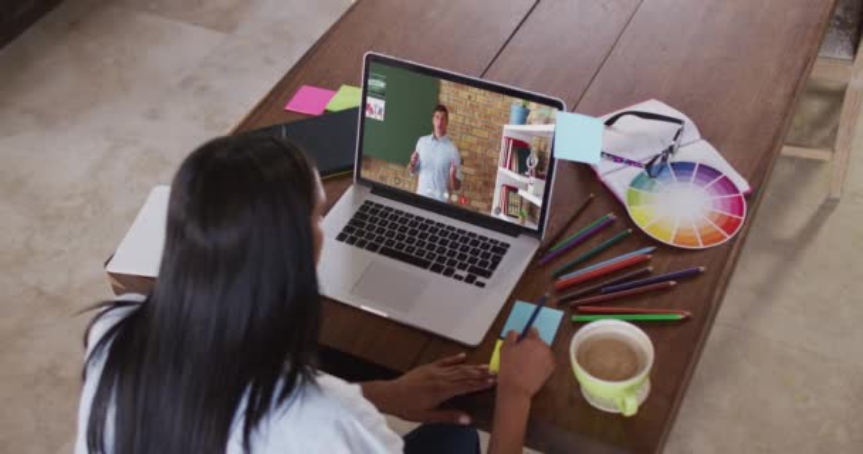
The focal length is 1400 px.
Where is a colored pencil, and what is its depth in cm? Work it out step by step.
Location: (630, 317)
Opposite edges: (572, 318), (687, 317)
Size in pixels = sqrt((687 - 572)^2 + (318 - 317)^2) = 115 px
Physical size ≈ 17.5 cm
Depth = focal length * physical size / size in pixels = 1400 * 17.5 / 115 = 213.0 cm
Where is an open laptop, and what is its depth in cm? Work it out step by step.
Location: (440, 200)
Opposite edges: (409, 322), (469, 78)
Size in pixels = sqrt((469 - 409)^2 + (322 - 78)^2) = 251 px
Physical size ≈ 40.5 cm
Depth = focal length * physical size / size in pixels = 1400 * 40.5 / 251 = 225.9 cm
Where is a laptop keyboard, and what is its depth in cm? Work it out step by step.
Location: (425, 243)
Opposite edges: (348, 222), (498, 264)
Size in pixels = sqrt((498 - 348)^2 + (264 - 222)^2) = 156 px
Physical size ≈ 25.4 cm
Depth = focal length * physical size / size in pixels = 1400 * 25.4 / 156 = 227.9 cm
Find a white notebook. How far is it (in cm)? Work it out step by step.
Location: (652, 144)
Opposite edges: (602, 144), (748, 183)
Size in pixels = sqrt((748 - 602)^2 + (183 - 144)^2) = 151 px
Physical size ≈ 26.1 cm
Depth = focal length * physical size / size in pixels = 1400 * 26.1 / 151 = 242.0 cm
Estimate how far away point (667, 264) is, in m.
2.223
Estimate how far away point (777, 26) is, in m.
2.642
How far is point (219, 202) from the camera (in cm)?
173.5
